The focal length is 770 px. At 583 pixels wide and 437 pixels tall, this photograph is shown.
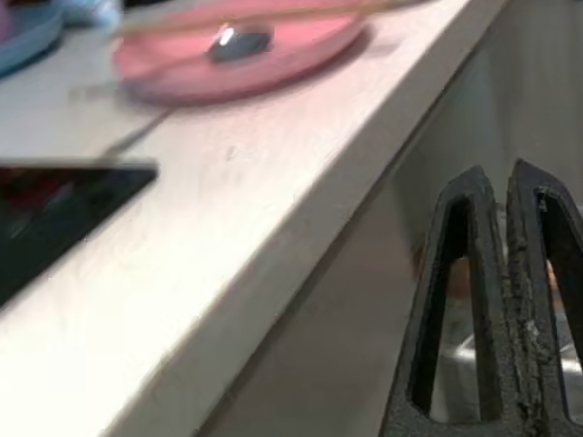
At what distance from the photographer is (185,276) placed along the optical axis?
345 millimetres

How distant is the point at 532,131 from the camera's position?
33.79 inches

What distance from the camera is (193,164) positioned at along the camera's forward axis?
446 millimetres

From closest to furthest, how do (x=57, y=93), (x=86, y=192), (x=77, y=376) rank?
1. (x=77, y=376)
2. (x=86, y=192)
3. (x=57, y=93)

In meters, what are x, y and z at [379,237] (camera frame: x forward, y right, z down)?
(0.543, 0.063, 0.014)

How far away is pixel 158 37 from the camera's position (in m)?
0.641

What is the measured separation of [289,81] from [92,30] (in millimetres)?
353

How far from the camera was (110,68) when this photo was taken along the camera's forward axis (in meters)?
0.669

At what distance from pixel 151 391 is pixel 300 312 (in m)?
0.157

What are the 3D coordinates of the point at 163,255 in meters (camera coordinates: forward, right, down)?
(0.366, -0.058, 0.017)

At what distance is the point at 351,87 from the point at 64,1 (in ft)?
1.444

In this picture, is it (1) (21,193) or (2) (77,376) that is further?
(1) (21,193)

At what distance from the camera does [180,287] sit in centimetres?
33.8

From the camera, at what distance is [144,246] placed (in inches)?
14.84

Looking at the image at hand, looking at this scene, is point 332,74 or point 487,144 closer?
point 332,74

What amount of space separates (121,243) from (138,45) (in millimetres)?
279

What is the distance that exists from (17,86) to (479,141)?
1.446ft

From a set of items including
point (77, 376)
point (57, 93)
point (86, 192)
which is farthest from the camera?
point (57, 93)

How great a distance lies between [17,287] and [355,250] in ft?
0.699

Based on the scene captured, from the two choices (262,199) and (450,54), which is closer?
(262,199)

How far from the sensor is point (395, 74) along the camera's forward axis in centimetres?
50.3

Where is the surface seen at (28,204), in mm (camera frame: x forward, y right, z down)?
(444, -140, -7)

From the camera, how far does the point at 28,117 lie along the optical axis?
1.953 ft
